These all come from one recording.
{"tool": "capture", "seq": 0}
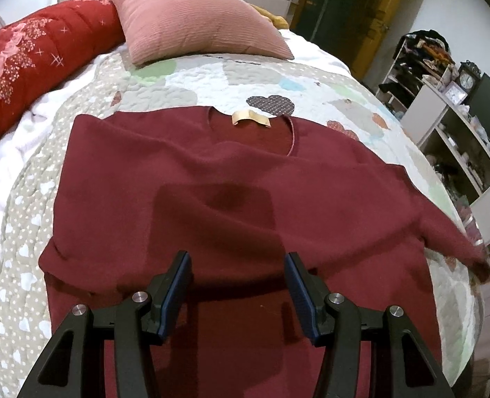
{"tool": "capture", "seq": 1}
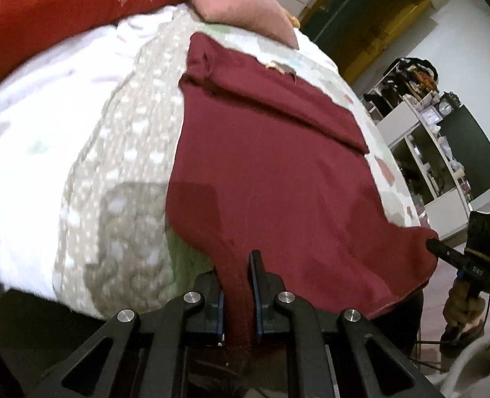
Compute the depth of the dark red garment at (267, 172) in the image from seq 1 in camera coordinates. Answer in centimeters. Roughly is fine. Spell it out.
Twenty-four centimetres
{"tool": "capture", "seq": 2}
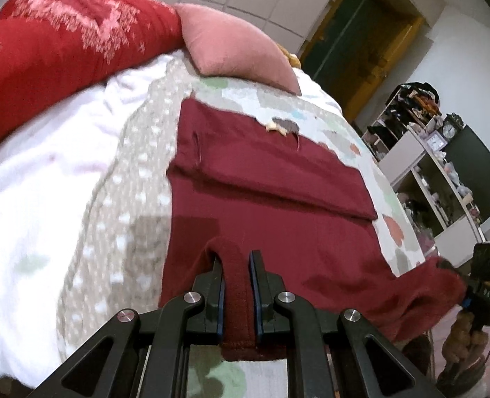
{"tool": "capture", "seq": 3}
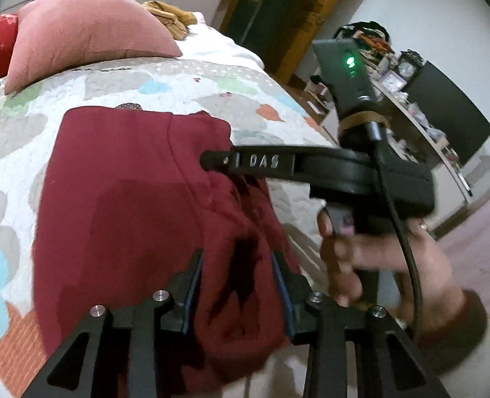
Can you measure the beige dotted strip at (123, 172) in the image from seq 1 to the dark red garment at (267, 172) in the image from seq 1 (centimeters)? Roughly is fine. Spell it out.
Fifteen centimetres
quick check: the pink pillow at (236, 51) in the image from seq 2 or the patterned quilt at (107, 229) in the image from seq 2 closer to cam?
The patterned quilt
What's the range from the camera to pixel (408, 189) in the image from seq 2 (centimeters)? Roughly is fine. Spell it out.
One hundred fifty-four centimetres
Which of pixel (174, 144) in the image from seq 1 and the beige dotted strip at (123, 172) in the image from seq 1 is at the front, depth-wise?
The beige dotted strip at (123, 172) in the image from seq 1
